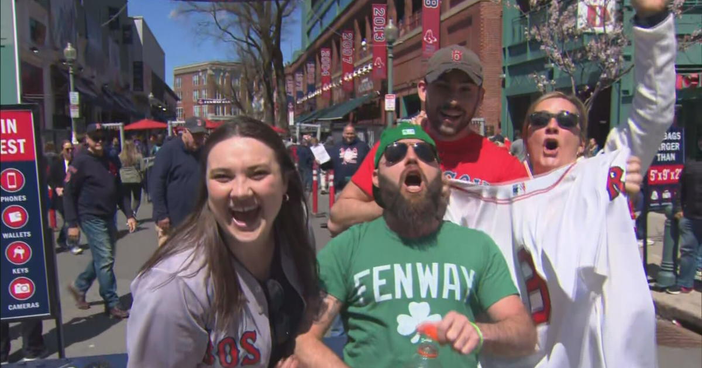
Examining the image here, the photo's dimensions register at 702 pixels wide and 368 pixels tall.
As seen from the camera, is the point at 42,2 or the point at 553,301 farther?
the point at 42,2

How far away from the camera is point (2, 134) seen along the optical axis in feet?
13.9

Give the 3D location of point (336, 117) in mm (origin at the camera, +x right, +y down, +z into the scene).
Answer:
(-878, -4068, 33438)

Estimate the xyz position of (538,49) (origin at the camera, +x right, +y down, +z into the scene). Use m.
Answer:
(6.20, -4.46, 18.06)

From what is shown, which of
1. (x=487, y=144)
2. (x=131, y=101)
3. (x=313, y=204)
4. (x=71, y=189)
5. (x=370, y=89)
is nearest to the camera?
(x=487, y=144)

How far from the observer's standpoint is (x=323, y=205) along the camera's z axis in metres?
15.1

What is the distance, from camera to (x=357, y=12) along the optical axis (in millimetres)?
37094

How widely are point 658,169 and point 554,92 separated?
5835 mm

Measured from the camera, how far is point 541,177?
2.15 metres

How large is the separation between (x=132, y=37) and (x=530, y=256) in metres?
45.0

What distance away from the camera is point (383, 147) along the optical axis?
2070mm

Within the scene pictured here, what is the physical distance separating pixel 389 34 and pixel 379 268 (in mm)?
13166

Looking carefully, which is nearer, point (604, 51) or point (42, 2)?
point (604, 51)

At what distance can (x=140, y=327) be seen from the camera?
5.21 ft

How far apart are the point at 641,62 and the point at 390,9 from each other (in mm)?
31785

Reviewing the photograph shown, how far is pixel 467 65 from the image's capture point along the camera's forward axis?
7.72 ft

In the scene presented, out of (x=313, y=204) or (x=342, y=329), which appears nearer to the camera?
(x=342, y=329)

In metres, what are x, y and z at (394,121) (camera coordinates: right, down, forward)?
(1.55, -2.24, 19.42)

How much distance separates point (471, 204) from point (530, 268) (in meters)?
0.36

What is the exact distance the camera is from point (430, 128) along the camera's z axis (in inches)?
99.3

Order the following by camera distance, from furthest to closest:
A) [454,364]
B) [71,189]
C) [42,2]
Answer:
[42,2] > [71,189] > [454,364]

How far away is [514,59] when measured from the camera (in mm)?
19859

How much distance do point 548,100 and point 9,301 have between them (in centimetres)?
436
